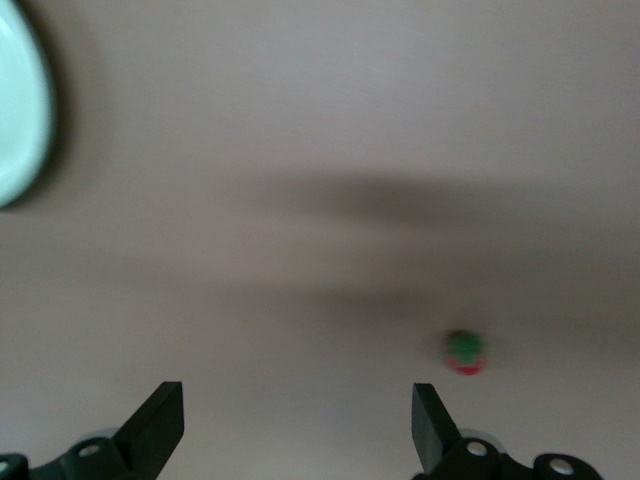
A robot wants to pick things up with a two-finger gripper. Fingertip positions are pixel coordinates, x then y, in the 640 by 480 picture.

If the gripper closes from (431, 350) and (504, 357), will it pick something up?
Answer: Yes

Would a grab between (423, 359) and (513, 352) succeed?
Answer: Yes

